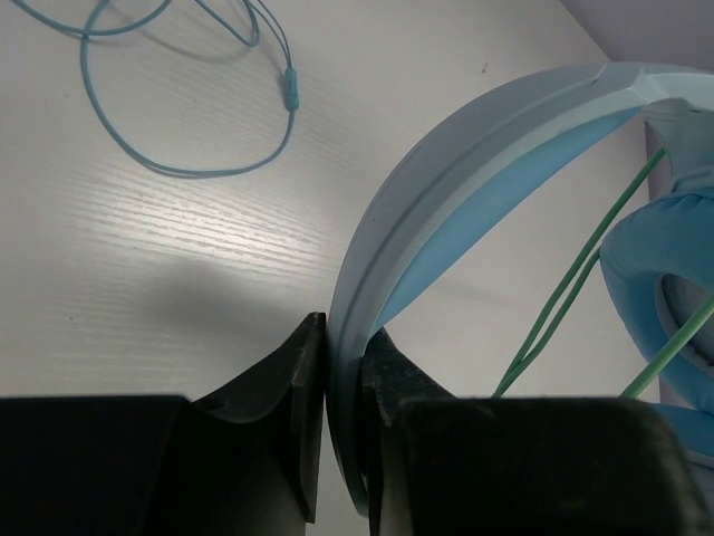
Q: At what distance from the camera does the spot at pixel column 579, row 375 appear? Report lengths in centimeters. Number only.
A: 48.5
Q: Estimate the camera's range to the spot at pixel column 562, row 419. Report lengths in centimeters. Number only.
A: 3.3
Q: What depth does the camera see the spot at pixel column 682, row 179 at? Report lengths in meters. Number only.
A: 0.144
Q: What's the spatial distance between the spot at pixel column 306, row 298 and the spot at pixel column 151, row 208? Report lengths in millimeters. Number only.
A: 102
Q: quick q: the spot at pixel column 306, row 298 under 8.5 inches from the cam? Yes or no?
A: no
